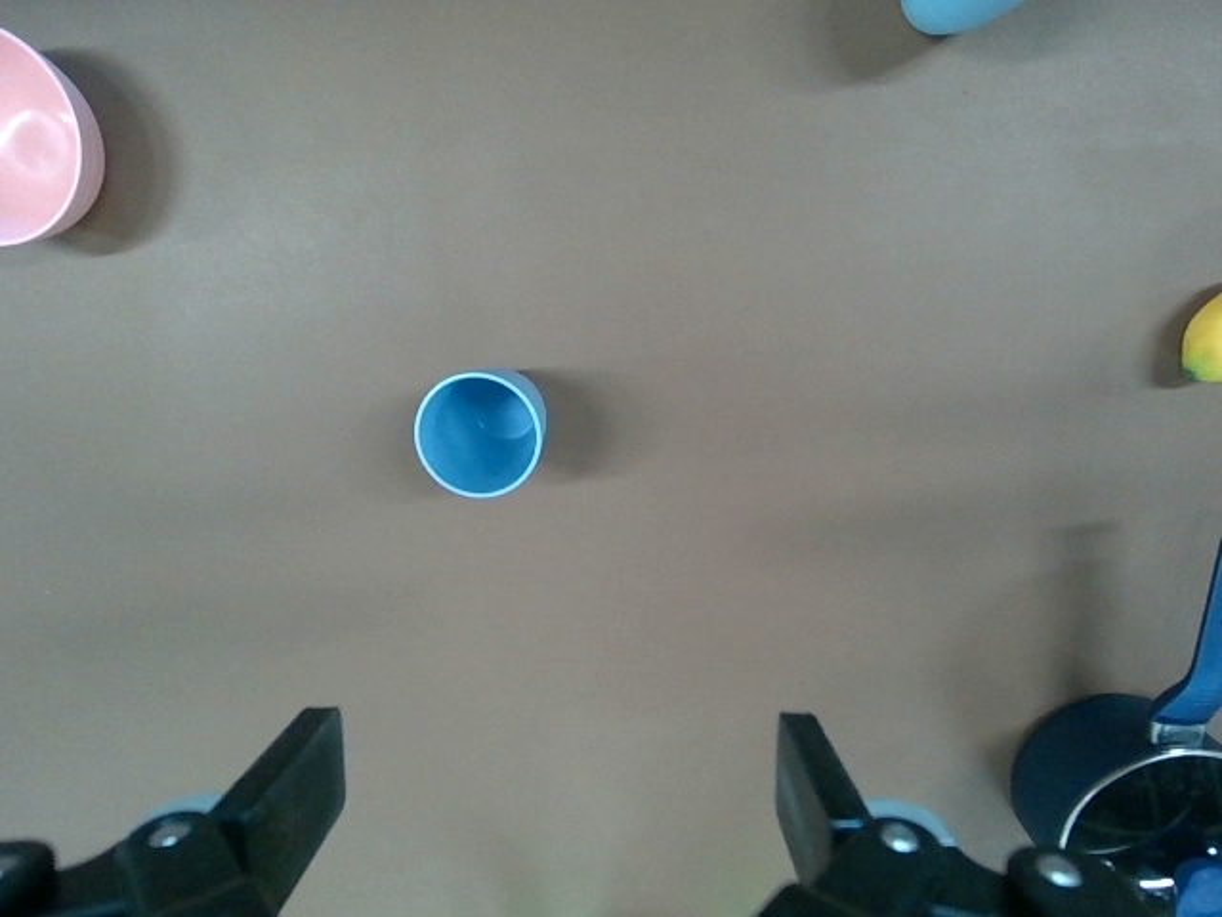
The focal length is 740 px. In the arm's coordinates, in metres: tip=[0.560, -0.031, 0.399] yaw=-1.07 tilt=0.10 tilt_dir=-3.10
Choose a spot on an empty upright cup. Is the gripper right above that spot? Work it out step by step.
Empty upright cup: pixel (478, 434)
Going straight down, the gripper lands at: (620, 429)
Gap right in the image ≈ -0.107 m
Gap up in the image ≈ -0.002 m
Image right, in the arm's axes = (cos(yaw), sin(yaw)) = (cos(-1.07), sin(-1.07)) = (0.480, -0.877)
Image up, in the arm's axes = (-sin(yaw), cos(yaw)) = (0.877, 0.480)
Move = gap right × image right + gap up × image up = -0.107 × (0.480, -0.877) + (-0.002) × (0.877, 0.480) = (-0.053, 0.093) m
Goal = tip + move = (0.560, -0.031) + (-0.053, 0.093) = (0.507, 0.062) m
Length of the move = √((-0.053)² + 0.093²) = 0.107 m
Lined up (within 0.02 m)? 0.107 ≥ 0.02, so no
